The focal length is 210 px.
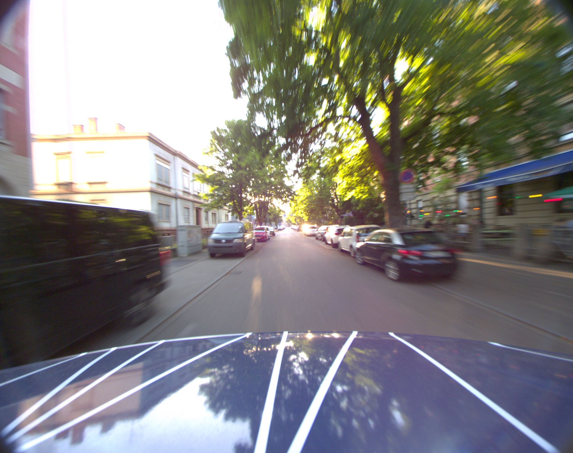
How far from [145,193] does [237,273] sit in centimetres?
1519

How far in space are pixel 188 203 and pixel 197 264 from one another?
17062 millimetres

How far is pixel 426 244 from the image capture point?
510 cm

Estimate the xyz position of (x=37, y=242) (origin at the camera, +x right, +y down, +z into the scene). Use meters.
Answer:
(-2.49, 0.16, 2.04)

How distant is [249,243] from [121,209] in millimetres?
13646

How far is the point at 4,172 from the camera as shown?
865cm

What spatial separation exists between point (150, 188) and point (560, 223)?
26682 millimetres

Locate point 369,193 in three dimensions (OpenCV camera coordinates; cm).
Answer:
(671, -262, 1666)

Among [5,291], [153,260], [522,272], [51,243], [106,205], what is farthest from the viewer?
[106,205]

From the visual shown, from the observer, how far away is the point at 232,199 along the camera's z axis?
16853mm

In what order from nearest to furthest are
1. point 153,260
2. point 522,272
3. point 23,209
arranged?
1. point 153,260
2. point 522,272
3. point 23,209

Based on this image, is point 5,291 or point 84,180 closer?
point 5,291

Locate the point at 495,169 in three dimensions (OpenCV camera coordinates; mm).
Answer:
(14801, -4009, 14652)

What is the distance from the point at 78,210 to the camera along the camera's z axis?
442 inches

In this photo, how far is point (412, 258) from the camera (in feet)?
16.6

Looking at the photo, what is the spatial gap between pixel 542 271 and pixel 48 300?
10.8 m

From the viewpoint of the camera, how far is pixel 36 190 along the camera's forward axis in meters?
9.79

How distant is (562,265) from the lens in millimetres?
6004

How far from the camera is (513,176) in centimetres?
1151

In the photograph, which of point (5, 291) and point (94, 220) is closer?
point (5, 291)

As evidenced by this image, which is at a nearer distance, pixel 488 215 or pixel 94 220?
pixel 94 220

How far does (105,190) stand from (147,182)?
3.64 meters

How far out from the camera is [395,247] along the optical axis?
5.55 meters
